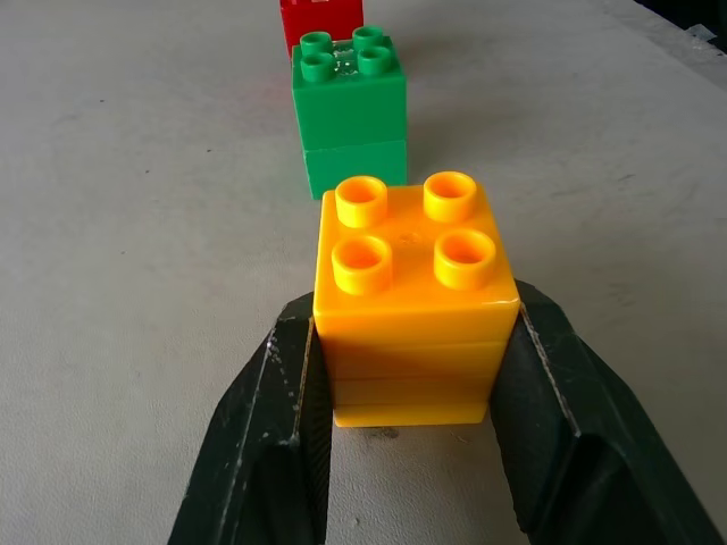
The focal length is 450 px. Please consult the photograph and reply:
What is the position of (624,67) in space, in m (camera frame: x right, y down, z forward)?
(0.111, -0.088, 0.188)

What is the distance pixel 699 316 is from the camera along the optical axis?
102 millimetres

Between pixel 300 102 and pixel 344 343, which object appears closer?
pixel 344 343

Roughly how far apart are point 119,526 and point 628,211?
146 mm

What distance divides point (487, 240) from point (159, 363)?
7.9cm

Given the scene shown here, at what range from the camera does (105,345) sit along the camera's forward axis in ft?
0.36

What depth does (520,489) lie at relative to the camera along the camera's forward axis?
0.08 meters

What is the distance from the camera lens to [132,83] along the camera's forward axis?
0.21 m

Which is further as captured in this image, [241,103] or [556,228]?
[241,103]

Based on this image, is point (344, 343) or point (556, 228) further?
point (556, 228)

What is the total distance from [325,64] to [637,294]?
0.322 ft

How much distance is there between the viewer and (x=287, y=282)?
0.12 meters

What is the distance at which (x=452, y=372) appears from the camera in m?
0.08

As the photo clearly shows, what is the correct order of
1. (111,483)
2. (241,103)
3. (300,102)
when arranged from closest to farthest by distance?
(111,483), (300,102), (241,103)

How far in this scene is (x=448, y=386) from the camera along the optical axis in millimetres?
84

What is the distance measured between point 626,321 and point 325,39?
0.11 metres

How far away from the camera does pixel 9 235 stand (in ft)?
0.46

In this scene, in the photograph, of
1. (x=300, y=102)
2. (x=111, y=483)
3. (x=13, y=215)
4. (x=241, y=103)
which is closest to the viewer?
(x=111, y=483)

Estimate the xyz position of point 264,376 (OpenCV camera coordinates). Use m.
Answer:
(-0.015, 0.016, 0.069)

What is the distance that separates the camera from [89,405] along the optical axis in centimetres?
9.9

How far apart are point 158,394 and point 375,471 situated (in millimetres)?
52

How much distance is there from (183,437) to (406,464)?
0.149 feet

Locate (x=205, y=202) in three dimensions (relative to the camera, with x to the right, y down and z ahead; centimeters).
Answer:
(-5.1, -2.3, 14.5)
